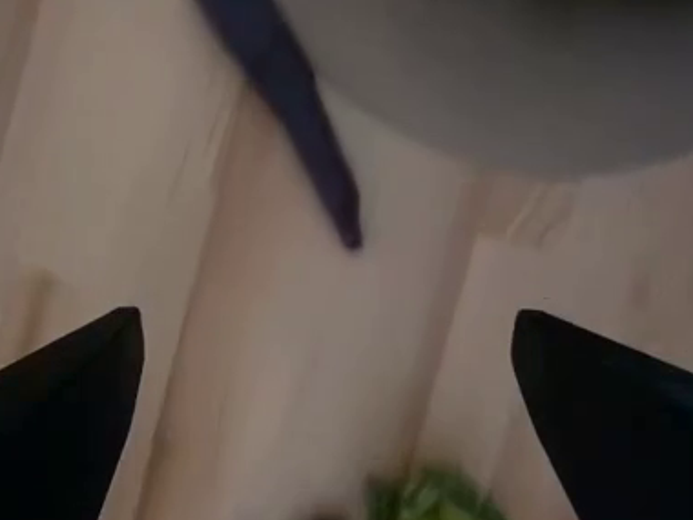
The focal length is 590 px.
Measured at the fingertips, my distance to the dark purple eggplant is 19.4 cm.
